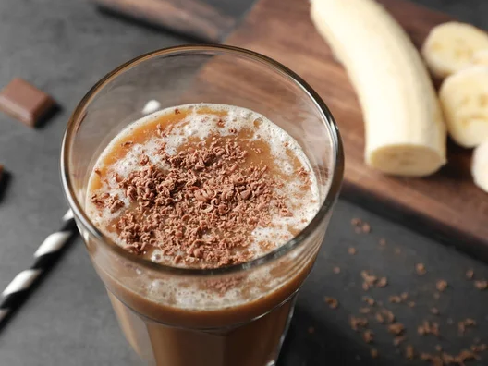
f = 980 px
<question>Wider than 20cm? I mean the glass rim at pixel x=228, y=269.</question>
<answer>No</answer>
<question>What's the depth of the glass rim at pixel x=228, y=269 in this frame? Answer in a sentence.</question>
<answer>The range from the camera to the glass rim at pixel x=228, y=269 is 269mm.</answer>
